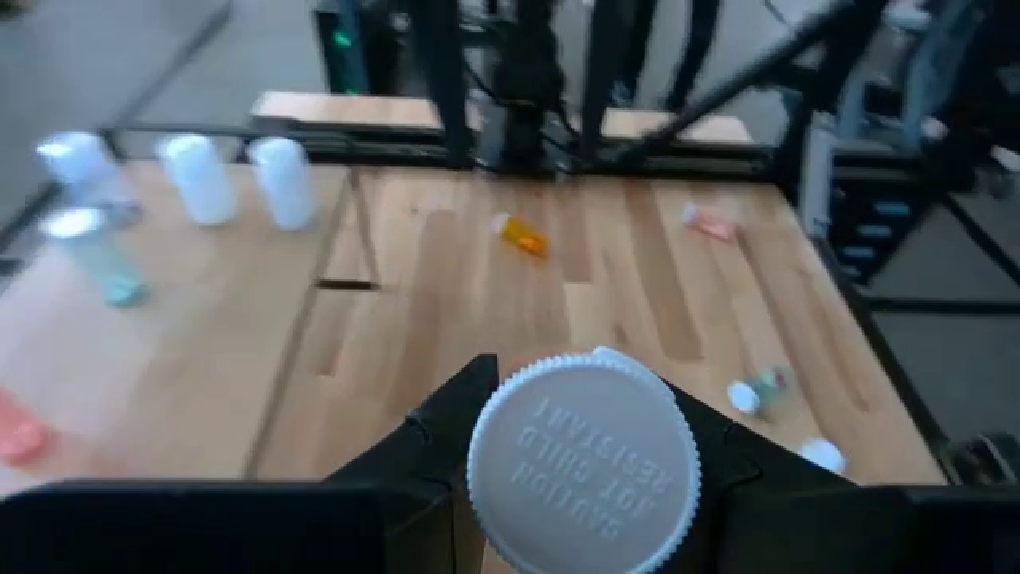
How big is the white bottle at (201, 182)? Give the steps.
Physical size: about 6.6 cm
Edges: (178, 136), (222, 223)
Size in pixels = sqrt((222 - 178)^2 + (223 - 136)^2) = 97 px
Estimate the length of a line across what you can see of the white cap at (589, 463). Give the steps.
Physical size: about 2.9 cm
Edges: (467, 463), (698, 463)
Size in pixels = 698 - 467 = 231 px
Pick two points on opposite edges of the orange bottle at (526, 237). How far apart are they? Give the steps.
Physical size: about 7.1 cm
Edges: (494, 219), (547, 248)
Size in pixels = sqrt((547 - 494)^2 + (248 - 219)^2) = 60 px
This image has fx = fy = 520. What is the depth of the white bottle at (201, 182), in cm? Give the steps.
Depth = focal length * physical size / size in pixels = 520 * 6.6 / 97 = 35.4 cm
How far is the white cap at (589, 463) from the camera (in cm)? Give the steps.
Depth = focal length * physical size / size in pixels = 520 * 2.9 / 231 = 6.5 cm
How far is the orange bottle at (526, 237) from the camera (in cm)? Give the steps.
Depth = focal length * physical size / size in pixels = 520 * 7.1 / 60 = 61.5 cm
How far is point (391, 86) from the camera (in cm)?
228.3
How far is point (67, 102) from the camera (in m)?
2.29
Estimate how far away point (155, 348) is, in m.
0.31
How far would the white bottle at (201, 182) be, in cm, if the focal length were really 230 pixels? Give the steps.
Depth = focal length * physical size / size in pixels = 230 * 6.6 / 97 = 15.6 cm
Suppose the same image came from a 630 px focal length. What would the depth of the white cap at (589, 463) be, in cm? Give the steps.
Depth = focal length * physical size / size in pixels = 630 * 2.9 / 231 = 7.9 cm
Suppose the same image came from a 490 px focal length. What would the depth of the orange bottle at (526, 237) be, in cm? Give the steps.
Depth = focal length * physical size / size in pixels = 490 * 7.1 / 60 = 58.0 cm
